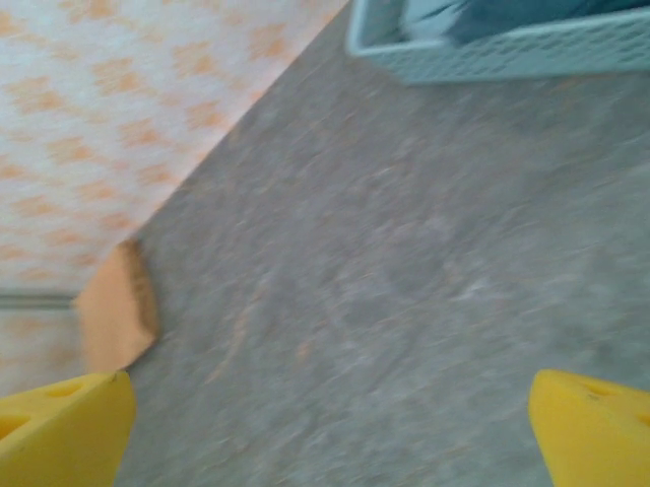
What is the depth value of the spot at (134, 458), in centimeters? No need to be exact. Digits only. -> 63
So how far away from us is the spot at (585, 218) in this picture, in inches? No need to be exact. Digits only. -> 12
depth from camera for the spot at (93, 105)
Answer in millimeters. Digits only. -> 497
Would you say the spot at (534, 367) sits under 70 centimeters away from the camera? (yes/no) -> Yes.
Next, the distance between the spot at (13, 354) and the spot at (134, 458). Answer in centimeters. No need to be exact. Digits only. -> 34
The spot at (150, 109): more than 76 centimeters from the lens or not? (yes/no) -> No.
